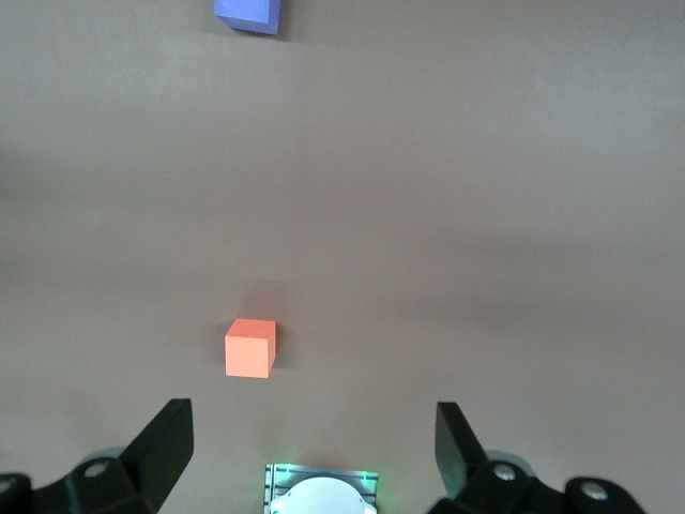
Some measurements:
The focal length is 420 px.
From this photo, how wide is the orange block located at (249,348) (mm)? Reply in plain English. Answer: It measures about 74 mm.
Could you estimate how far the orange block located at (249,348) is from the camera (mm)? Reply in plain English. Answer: It's 582 mm away.
